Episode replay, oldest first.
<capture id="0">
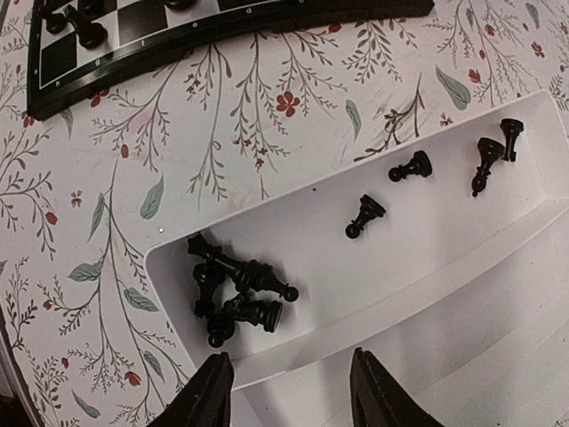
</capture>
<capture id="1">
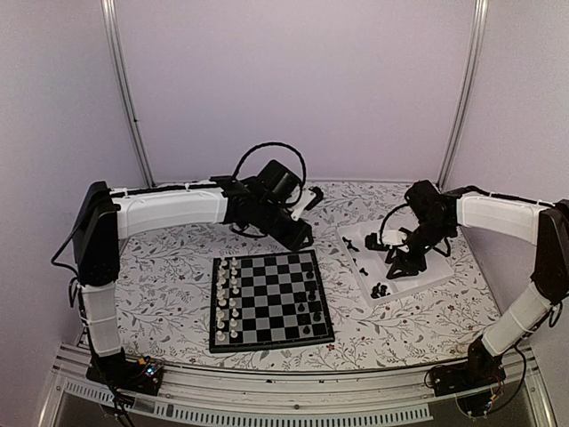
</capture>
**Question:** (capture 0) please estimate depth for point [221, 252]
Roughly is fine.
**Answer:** 0.16 m or so.

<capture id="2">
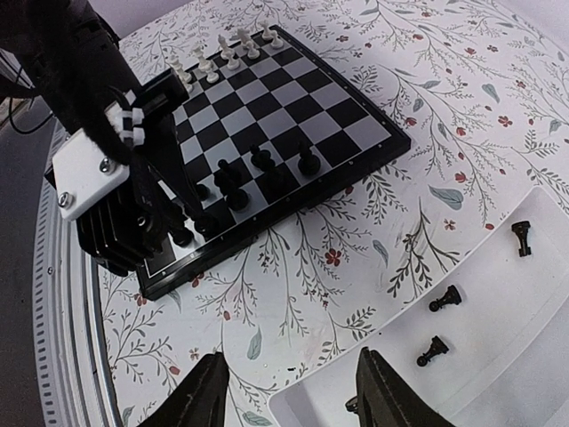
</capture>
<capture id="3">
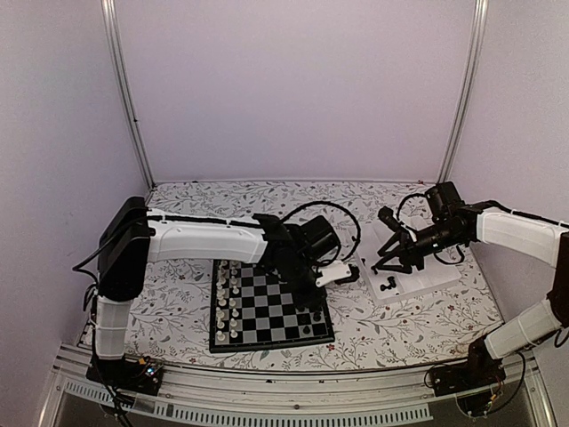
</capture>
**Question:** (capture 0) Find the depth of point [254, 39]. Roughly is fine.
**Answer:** It's 0.16 m away.

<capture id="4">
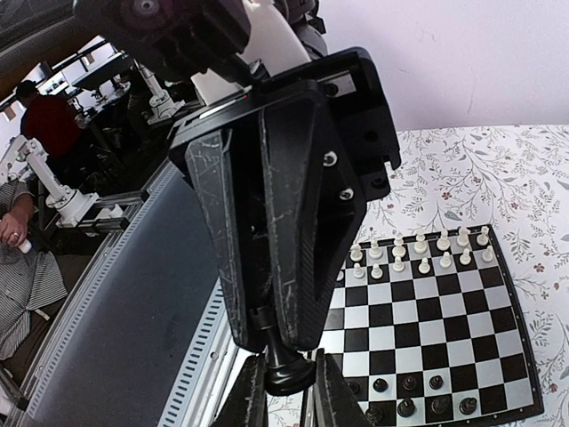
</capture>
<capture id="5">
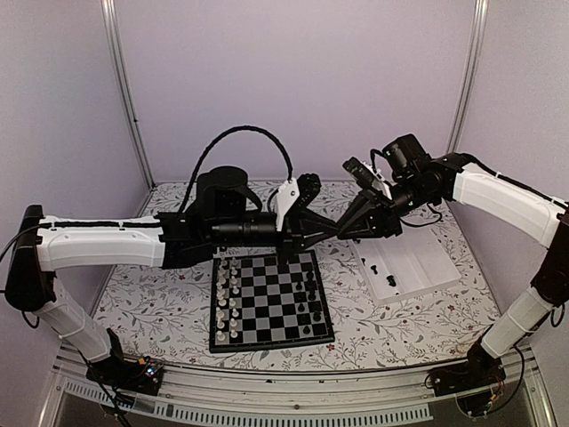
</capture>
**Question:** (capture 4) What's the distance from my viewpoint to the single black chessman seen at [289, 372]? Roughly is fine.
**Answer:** Around 0.08 m.

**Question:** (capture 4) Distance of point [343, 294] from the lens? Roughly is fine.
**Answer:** Point [343, 294] sits about 0.40 m away.

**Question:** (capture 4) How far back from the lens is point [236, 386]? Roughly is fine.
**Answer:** 0.07 m, roughly.

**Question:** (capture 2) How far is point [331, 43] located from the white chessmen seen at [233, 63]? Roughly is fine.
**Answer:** roughly 0.13 m

